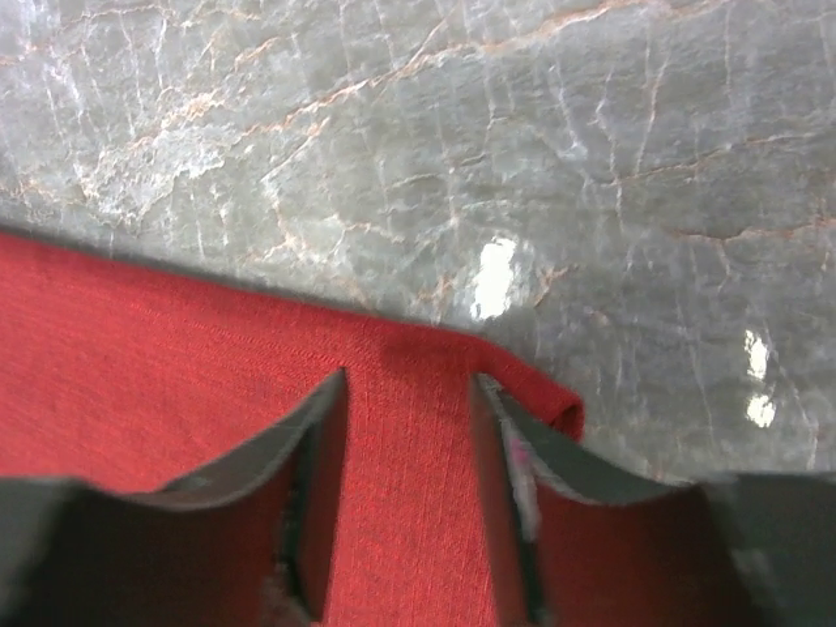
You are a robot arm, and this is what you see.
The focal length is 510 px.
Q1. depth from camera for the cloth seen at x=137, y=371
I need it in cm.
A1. 23.8

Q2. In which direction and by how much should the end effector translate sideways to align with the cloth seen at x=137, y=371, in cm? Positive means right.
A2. -12.8

